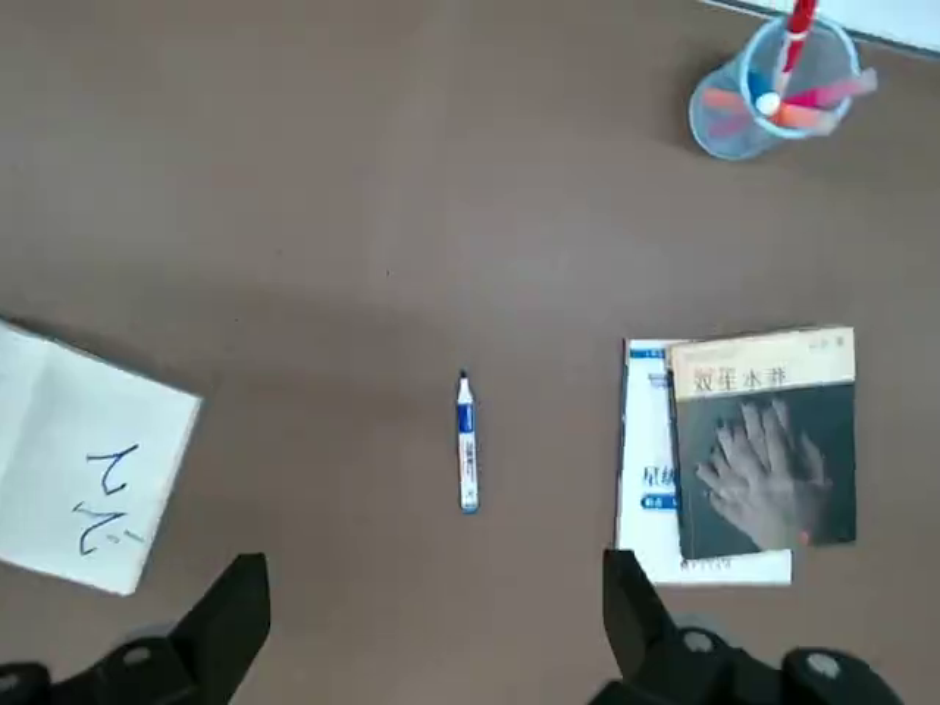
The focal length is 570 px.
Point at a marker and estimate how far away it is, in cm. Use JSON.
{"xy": [466, 442], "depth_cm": 53.7}
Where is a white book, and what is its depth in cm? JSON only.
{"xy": [645, 485], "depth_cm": 54.4}
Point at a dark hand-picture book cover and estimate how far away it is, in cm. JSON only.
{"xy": [764, 445], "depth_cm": 52.5}
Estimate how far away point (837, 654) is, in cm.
8.9
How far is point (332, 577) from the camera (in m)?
0.556
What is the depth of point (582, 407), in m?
0.545
